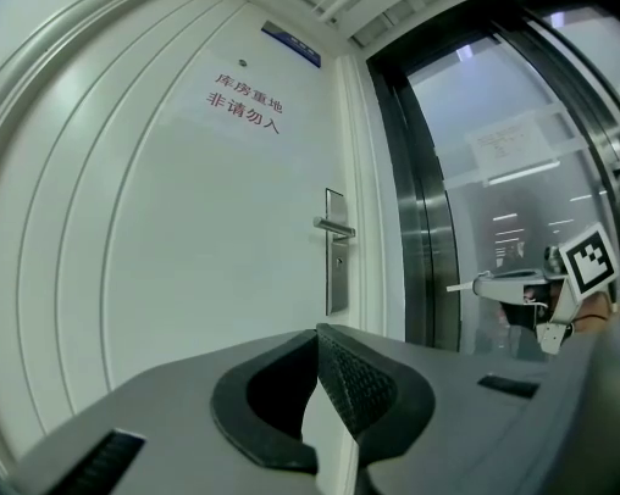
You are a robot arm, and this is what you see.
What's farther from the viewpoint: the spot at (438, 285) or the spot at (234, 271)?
I'd go with the spot at (438, 285).
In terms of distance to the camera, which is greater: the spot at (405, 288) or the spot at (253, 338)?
The spot at (405, 288).
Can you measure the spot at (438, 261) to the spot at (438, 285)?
Just about 10.2 centimeters.
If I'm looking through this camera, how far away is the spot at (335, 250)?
It's 47.2 centimeters away.
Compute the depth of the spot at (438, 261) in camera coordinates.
Estimated at 67.5 centimeters.
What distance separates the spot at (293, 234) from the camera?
About 40.9 centimeters.
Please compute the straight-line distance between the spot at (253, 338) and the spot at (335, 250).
It's about 28.1 centimeters.
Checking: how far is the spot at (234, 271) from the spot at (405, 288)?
62.7 centimeters or so.
